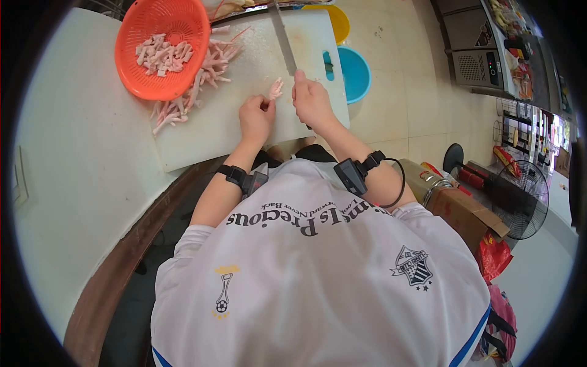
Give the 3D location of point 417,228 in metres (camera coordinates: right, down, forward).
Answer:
(0.191, 0.071, 0.248)

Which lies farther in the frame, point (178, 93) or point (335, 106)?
point (335, 106)

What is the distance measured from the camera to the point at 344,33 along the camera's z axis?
71.8 centimetres

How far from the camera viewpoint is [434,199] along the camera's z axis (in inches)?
40.36

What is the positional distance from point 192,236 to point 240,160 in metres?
0.187

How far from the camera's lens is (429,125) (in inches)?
58.78

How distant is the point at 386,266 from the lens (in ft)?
0.554

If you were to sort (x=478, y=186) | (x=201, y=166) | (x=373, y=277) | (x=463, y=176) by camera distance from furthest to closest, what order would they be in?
(x=463, y=176), (x=478, y=186), (x=201, y=166), (x=373, y=277)

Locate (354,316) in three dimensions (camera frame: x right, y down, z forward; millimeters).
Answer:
(51, 119, 132)

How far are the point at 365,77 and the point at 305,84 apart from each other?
906 millimetres

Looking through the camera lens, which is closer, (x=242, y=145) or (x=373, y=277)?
(x=373, y=277)

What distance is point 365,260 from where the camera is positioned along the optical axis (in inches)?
7.12

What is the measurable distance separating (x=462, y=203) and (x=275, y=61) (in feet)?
4.070

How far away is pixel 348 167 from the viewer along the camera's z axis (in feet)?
1.050

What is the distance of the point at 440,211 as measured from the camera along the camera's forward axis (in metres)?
0.900

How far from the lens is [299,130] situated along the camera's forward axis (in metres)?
0.507

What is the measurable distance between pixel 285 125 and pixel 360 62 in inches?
30.78

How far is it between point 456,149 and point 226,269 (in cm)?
252.5

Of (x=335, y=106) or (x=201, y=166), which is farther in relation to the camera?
(x=201, y=166)

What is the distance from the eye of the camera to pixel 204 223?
12.42 inches

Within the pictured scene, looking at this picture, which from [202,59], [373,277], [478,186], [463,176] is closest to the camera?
[373,277]

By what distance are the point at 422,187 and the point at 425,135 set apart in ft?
2.289

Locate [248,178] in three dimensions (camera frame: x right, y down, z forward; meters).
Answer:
(-0.107, -0.012, 0.401)
